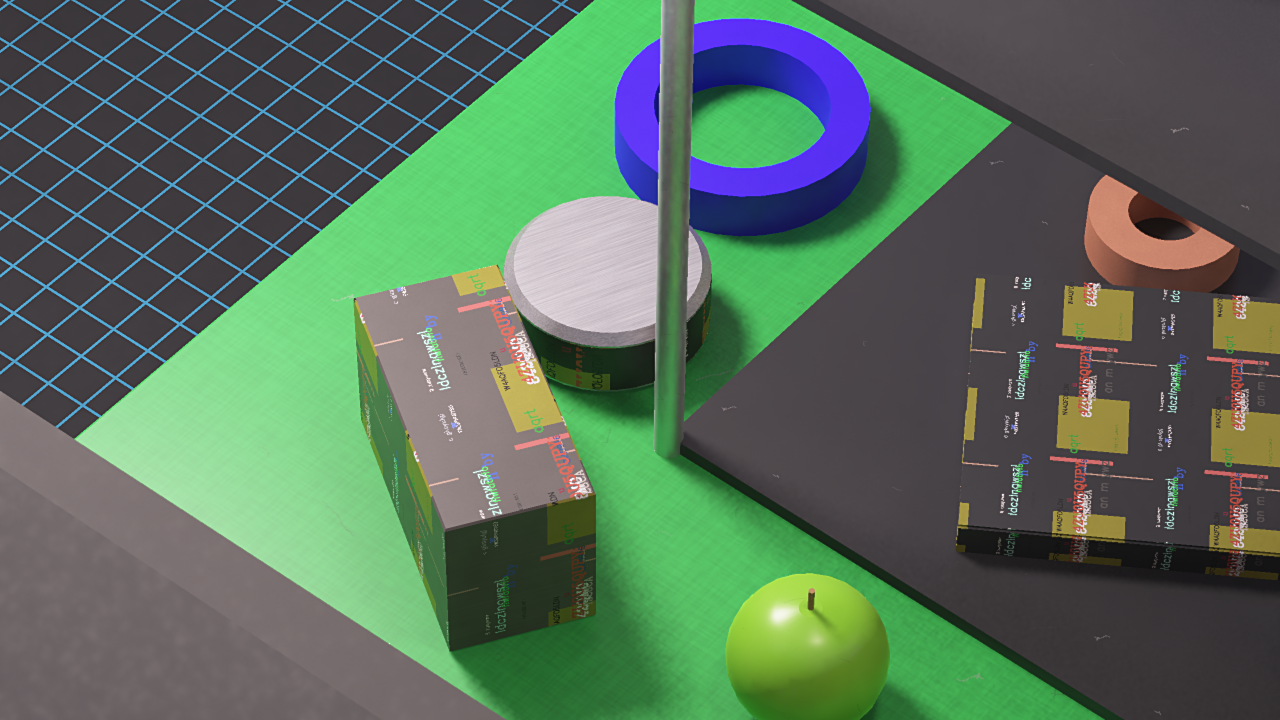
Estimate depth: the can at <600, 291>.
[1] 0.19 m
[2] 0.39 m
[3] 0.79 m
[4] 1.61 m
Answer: [4]
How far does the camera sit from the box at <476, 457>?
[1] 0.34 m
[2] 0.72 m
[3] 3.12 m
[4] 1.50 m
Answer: [4]
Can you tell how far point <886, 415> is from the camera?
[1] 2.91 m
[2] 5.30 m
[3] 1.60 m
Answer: [3]
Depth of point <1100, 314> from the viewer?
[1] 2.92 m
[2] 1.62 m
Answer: [2]
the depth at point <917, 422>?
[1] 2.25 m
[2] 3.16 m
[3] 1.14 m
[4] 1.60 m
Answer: [4]
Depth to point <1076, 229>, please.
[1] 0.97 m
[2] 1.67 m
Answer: [2]
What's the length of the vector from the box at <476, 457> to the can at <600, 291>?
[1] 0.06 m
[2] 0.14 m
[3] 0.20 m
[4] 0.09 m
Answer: [2]
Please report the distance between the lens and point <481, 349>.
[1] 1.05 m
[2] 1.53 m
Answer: [2]
